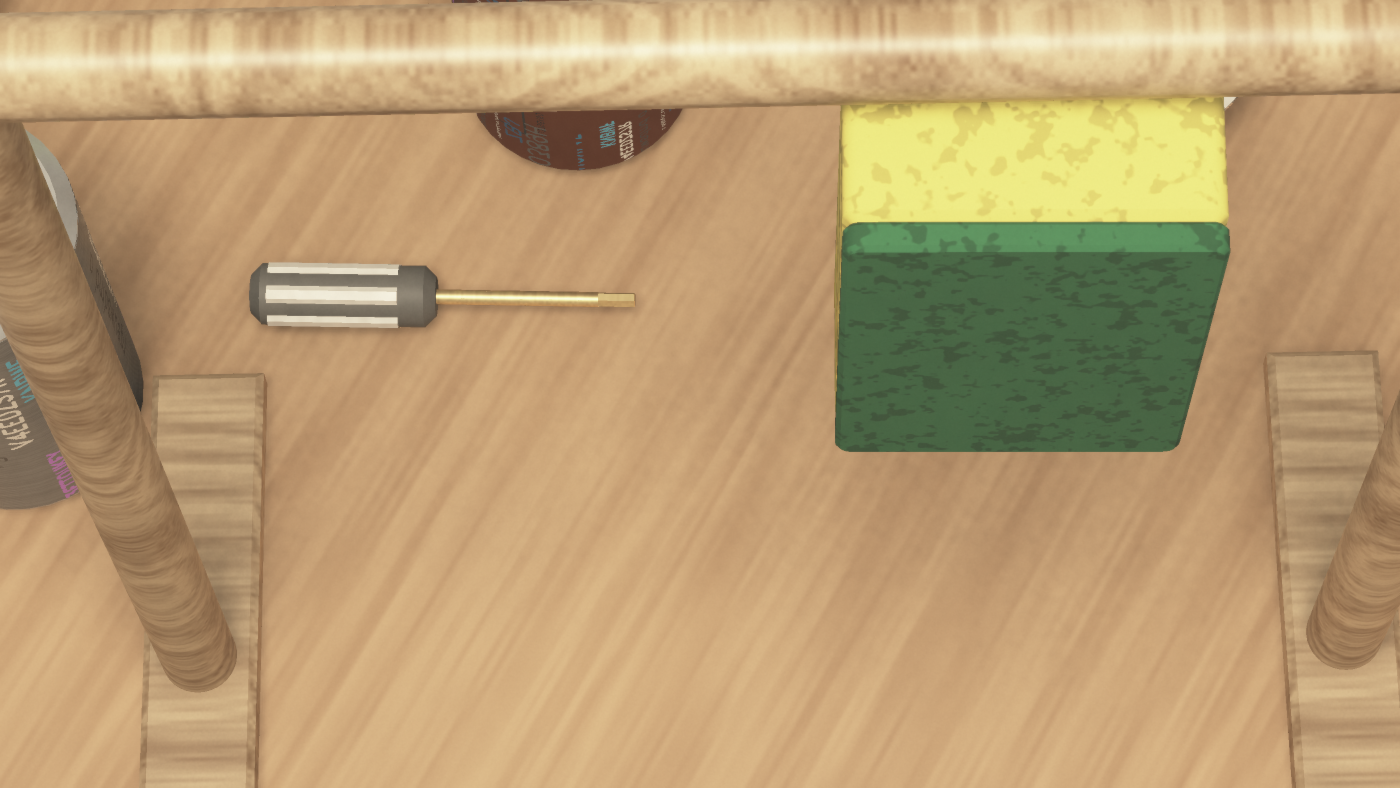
Estimate the camera's range to the sponge seen at [1026, 273]. I need it in centimeters. Tell me briefly. Somewhere near 75.9 centimeters.
What's the depth to the spot at pixel [949, 669], in centimeters? Tell me briefly. Somewhere near 109.7 centimeters.
How far does the camera sit from the screwdriver seen at [382, 295], in centimeters? Answer in a sentence. It's roughly 111.8 centimeters from the lens.
The sponge seen at [1026, 273] from the screwdriver seen at [382, 295], distance, in centimeters? Tell me briefly. ~38.8 centimeters
Let me know the depth of the spot at pixel [991, 402]. I need it in centimeters. Answer in a sentence. The camera is 82.2 centimeters from the spot at pixel [991, 402].
What's the z-distance of the spot at pixel [1310, 566] from the camera, in centimeters? Answer in a sentence. It's roughly 109.3 centimeters from the lens.
the spot at pixel [957, 677] or the spot at pixel [372, 83] nearer to camera
Answer in a sentence. The spot at pixel [372, 83] is in front.
How far off is the spot at pixel [1141, 137] from whoever took this picture, in centimeters? Tell me briefly. Maybe 75.6 centimeters.
